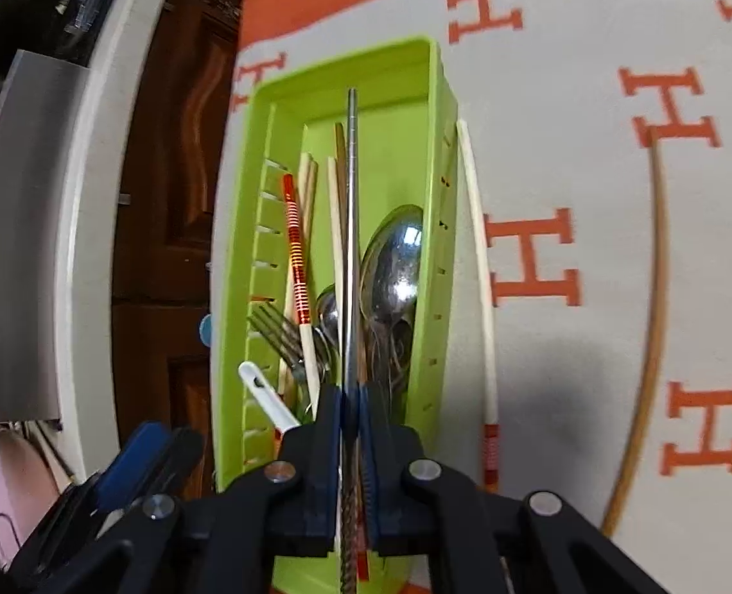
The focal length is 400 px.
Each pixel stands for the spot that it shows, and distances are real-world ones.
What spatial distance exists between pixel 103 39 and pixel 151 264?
0.260 m

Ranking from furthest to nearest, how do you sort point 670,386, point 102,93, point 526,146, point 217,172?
1. point 217,172
2. point 102,93
3. point 526,146
4. point 670,386

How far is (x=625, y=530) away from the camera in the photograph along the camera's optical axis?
13.3cm

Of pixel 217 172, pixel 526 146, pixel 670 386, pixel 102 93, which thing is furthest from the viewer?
pixel 217 172

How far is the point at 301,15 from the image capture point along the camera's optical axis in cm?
24.7

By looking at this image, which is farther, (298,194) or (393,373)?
(298,194)

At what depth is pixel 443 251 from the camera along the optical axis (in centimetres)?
17.2

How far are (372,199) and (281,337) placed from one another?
0.309ft

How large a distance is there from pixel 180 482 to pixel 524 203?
0.203 m

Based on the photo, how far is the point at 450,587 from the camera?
49 millimetres

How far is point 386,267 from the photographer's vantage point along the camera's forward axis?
0.629 feet

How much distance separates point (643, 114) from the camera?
0.138m

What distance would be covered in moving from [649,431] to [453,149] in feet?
0.538

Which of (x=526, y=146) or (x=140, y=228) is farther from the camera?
(x=140, y=228)

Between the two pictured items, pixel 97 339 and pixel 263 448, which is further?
pixel 97 339

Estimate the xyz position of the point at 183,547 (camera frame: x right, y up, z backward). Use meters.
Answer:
(-0.036, -0.051, -0.061)

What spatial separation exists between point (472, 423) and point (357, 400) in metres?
0.085

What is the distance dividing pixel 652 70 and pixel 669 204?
7.1 cm

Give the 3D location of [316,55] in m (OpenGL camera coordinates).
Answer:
(-0.034, 0.172, -0.239)

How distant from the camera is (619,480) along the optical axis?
0.139 m

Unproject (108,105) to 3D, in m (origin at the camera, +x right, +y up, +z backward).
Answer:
(-0.223, 0.167, -0.258)

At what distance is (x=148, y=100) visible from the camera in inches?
12.15

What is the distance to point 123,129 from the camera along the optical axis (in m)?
0.274
